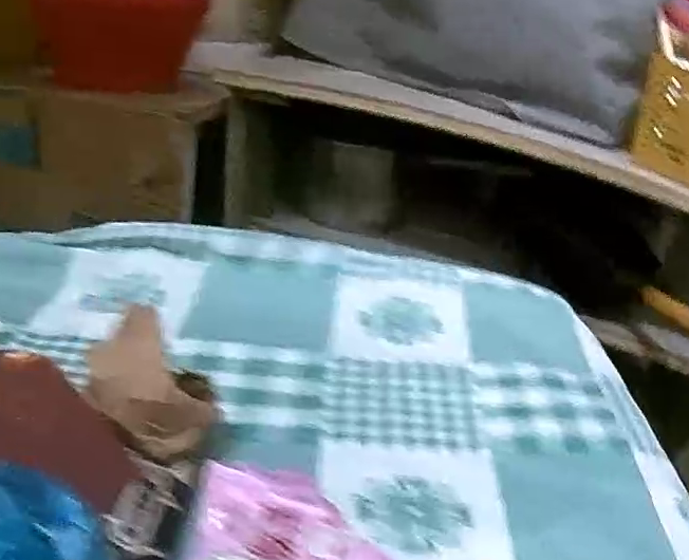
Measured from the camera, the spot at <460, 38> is 76.1 centimetres away.
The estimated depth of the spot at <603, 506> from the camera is 26.5 centimetres.
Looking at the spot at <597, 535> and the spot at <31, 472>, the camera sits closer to the spot at <31, 472>.
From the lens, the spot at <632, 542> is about 24.6 centimetres away.
